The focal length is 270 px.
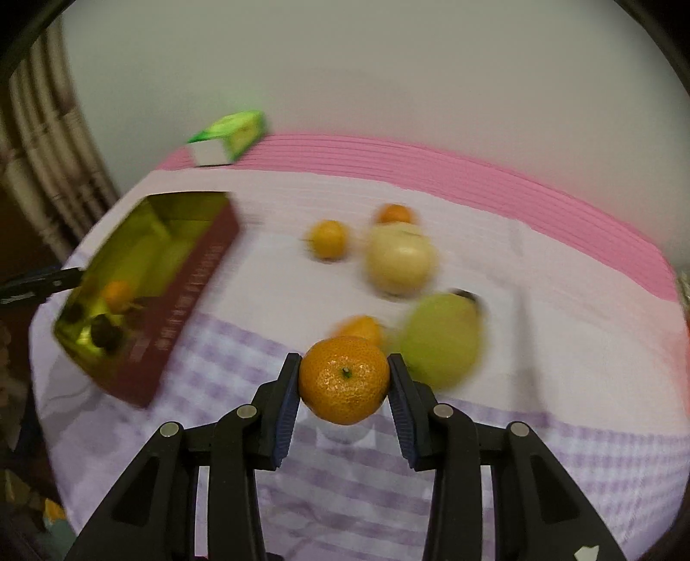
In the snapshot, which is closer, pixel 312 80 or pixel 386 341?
pixel 386 341

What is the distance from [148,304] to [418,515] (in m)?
0.282

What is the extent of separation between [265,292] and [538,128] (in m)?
0.460

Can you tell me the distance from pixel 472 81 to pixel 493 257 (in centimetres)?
28.1

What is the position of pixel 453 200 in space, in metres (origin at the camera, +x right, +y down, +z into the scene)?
(0.140, -0.119, 0.305)

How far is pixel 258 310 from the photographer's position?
0.735ft

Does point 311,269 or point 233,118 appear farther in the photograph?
point 233,118

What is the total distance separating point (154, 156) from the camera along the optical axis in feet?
1.932

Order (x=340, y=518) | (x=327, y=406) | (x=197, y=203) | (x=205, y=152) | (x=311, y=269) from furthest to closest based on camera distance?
(x=205, y=152) → (x=197, y=203) → (x=311, y=269) → (x=340, y=518) → (x=327, y=406)

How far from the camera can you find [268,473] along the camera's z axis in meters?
0.147

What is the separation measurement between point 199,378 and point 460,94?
19.25 inches

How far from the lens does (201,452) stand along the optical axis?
2.46 inches

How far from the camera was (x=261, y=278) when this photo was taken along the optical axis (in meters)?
0.244

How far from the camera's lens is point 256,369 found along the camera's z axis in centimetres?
19.2

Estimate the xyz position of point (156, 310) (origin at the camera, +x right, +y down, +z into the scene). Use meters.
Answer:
(-0.149, 0.013, 0.174)

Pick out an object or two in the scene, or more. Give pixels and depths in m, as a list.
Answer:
- green pear (440,341): 0.140 m
- pale yellow fruit (399,259): 0.199 m
- mandarin (344,380): 0.096 m

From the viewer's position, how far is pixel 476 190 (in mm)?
318

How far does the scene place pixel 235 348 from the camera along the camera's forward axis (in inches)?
7.98
